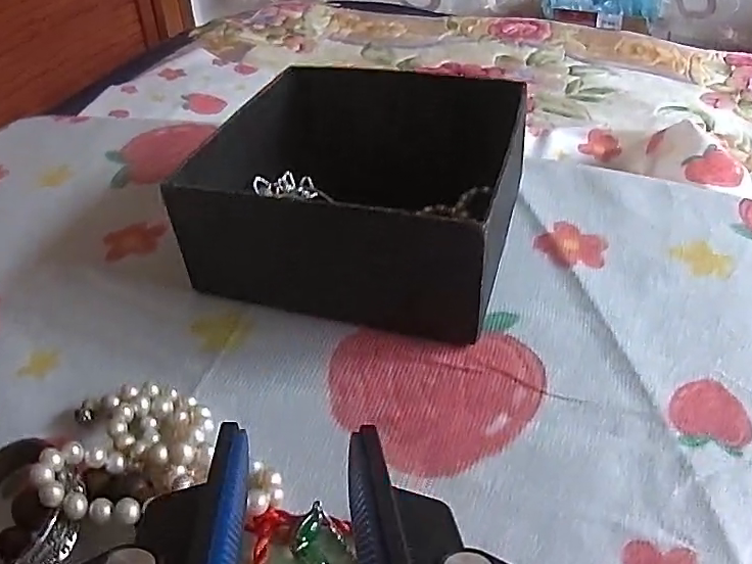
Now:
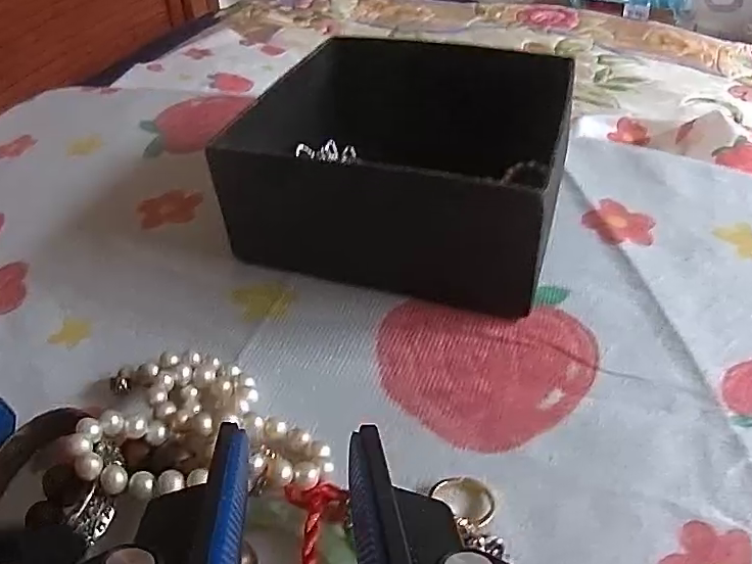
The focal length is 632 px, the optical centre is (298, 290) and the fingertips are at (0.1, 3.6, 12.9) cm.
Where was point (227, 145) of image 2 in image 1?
[182, 182]
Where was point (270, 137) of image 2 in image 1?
[228, 169]
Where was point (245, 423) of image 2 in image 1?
[201, 451]
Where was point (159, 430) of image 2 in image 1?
[118, 460]
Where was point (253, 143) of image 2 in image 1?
[209, 178]
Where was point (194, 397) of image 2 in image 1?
[153, 428]
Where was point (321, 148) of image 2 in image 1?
[278, 179]
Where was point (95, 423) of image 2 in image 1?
[57, 453]
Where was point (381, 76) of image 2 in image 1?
[338, 105]
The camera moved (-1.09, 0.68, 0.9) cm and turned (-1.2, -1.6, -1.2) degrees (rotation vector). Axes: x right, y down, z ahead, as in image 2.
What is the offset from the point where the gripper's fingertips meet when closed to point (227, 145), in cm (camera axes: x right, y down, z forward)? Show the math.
Same point in image 1: (182, 182)
Lens distortion: small
Corrected for the turn = (182, 182) rotated by (1.2, 1.6, 1.2) degrees = (202, 167)
Disparity in x = 202 − 227 = -25 px
Pixels from centre = 202 − 298 = -96 px
Depth = (focal length × move right − pixels from centre × move ahead) / disparity = (632 × (-1.09) − (-96) × 0.9) / (-25) = (-688.88 − (-86.4)) / (-25) = -602.48 / (-25) = 24.1 cm
Right of the camera = (x − centre x) × depth / focal length = (227 − 298) × 24.1 / 632 = -2.7 cm
Down from the camera = (y − centre y) × depth / focal length = (145 − 290) × 24.1 / 632 = -5.5 cm
Offset = (right, down, depth) − fingertips = (-2.7, -5.5, 24.1) − (0.1, 3.6, 12.9) = (-2.8, -9.1, 11.2) cm
Is that point where the fingertips would close? no
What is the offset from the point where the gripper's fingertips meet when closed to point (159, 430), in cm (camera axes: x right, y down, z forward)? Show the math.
Same point in image 1: (118, 460)
Lens distortion: too large to triangulate
Estimated depth ≈ 18.5 cm
Right of the camera ≈ -4.2 cm
Down from the camera ≈ 4.3 cm
Offset = (right, down, depth) − fingertips = (-4.2, 4.3, 18.5) − (0.1, 3.6, 12.9) = (-4.3, 0.7, 5.6) cm
Is that point where the fingertips would close? no
